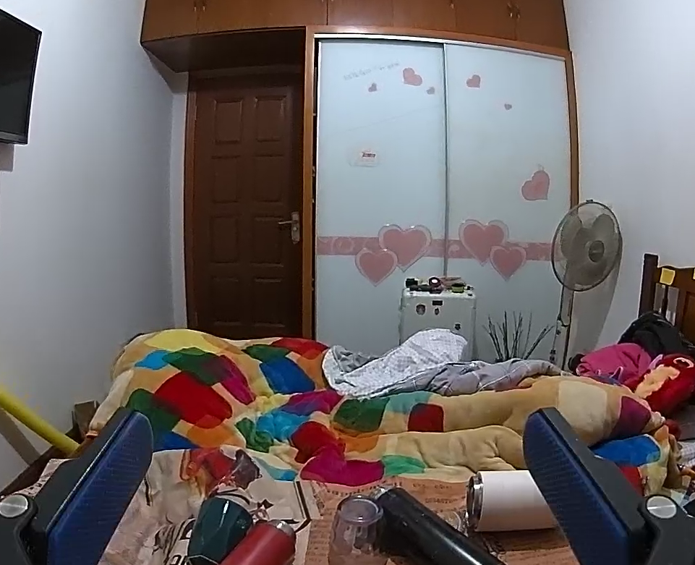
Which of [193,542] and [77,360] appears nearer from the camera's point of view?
[193,542]

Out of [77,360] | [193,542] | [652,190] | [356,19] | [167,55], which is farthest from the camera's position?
[167,55]

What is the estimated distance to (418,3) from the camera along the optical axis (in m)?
2.169

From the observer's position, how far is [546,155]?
2.305 m

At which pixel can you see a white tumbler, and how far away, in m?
(511, 499), 0.484 m

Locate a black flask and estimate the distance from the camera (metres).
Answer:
(437, 542), 0.436 metres

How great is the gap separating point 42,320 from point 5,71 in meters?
0.967

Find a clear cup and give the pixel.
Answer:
[356,537]

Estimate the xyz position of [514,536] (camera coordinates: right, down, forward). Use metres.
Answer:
(0.225, 0.338, 0.494)

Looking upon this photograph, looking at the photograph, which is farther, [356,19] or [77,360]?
[356,19]

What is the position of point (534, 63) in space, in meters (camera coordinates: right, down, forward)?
(1.108, -1.289, 2.227)

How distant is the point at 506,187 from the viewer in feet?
7.659

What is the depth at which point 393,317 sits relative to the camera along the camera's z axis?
2.434m

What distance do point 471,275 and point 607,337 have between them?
829 mm

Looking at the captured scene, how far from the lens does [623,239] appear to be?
6.143 feet

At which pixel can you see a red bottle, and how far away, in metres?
(252, 561), 0.412 metres

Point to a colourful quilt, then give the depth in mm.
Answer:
[337, 404], 1077 mm

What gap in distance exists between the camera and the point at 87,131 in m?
1.755

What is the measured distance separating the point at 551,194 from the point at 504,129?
459mm

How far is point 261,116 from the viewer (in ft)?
9.461

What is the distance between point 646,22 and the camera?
1.418 m

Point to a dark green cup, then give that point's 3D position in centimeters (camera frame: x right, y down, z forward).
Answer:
[218, 531], at (-15.0, 29.2, 44.8)

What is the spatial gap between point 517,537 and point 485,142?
2.195m
